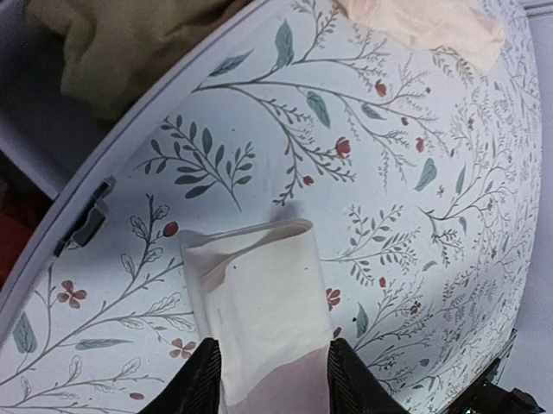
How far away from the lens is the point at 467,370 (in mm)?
344

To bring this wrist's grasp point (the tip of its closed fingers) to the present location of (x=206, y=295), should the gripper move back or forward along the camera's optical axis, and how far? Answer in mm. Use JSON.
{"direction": "forward", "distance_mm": 34}

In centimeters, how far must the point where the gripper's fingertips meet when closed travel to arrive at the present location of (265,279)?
5.0

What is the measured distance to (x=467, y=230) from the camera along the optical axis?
10.01 inches

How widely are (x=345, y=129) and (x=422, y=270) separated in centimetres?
14.0

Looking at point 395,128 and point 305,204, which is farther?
point 395,128

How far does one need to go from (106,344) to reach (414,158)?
0.741 feet

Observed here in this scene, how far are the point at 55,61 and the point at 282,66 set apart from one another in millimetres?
109

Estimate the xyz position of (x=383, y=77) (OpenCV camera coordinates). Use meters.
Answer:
(0.073, -0.083, 0.174)

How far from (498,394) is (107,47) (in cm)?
65.5

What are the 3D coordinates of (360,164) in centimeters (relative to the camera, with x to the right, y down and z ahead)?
(5.3, -2.3, 17.3)

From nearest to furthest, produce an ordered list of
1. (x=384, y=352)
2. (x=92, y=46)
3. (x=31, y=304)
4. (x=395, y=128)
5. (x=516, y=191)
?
(x=92, y=46) < (x=31, y=304) < (x=395, y=128) < (x=384, y=352) < (x=516, y=191)

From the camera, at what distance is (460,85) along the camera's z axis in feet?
0.732

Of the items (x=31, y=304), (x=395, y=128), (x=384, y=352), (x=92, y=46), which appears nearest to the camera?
(x=92, y=46)

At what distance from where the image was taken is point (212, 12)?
0.278 feet

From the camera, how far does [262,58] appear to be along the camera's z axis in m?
0.136

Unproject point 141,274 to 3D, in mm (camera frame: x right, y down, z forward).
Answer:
(-61, 33, 123)

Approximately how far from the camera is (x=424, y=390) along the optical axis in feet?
0.904

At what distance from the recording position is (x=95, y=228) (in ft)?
0.241

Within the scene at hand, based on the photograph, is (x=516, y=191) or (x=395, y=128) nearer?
(x=395, y=128)

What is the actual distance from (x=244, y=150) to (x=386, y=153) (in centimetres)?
9.9

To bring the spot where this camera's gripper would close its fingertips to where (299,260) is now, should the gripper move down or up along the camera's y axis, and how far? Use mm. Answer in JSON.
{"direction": "up", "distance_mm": 23}

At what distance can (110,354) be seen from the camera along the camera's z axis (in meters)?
0.118

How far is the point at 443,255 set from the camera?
0.235 metres

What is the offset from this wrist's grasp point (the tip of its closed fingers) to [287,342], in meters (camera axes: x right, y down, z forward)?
(0.007, 0.025, 0.055)

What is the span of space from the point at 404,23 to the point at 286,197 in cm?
13.7

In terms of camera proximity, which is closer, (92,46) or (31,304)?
(92,46)
